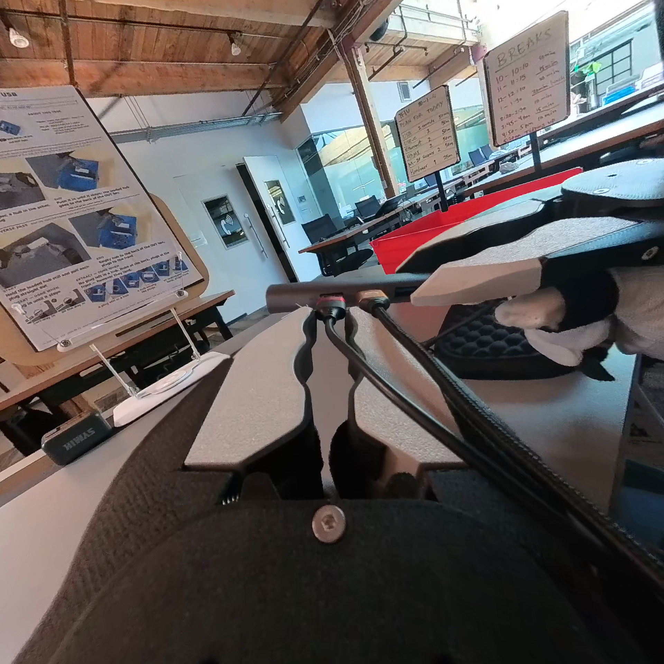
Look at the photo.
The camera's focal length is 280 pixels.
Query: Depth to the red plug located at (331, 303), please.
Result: Close to 13.5 centimetres.
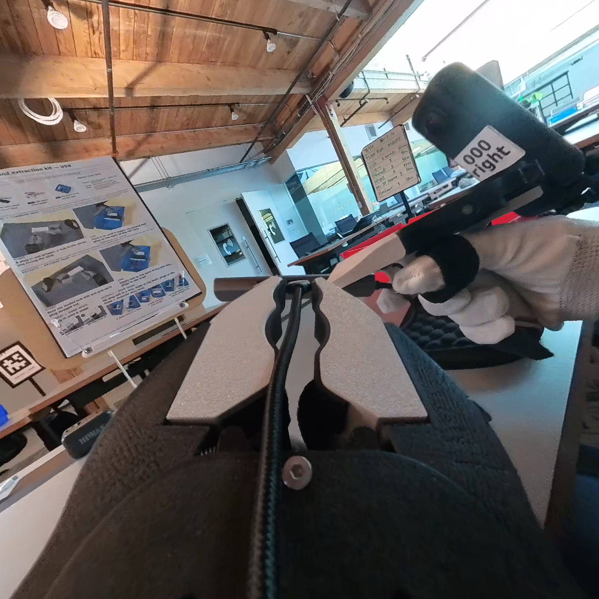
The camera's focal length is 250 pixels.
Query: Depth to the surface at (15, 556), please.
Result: Close to 26.7 centimetres.
